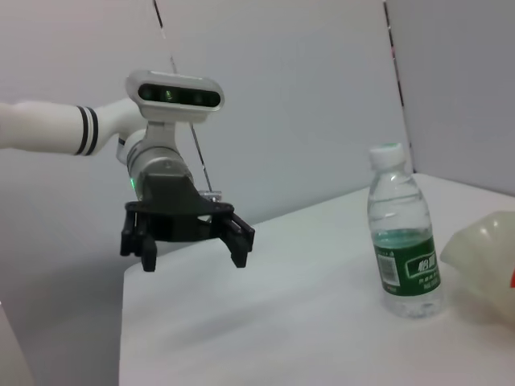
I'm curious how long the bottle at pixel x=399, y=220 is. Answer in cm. Roughly 17.8 cm
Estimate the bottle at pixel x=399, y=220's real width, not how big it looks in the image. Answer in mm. Roughly 57 mm
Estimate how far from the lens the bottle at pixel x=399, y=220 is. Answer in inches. Roughly 18.6 in
